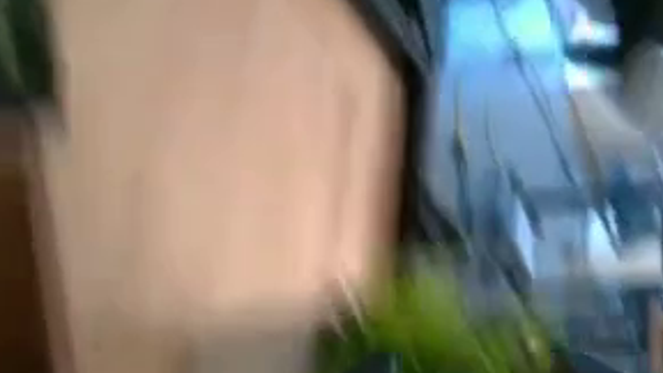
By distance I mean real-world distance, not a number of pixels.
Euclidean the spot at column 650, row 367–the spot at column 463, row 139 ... 128.6 cm
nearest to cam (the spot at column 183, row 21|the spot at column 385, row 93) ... the spot at column 183, row 21
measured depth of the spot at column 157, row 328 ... 32.7 cm
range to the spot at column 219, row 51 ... 38.7 cm
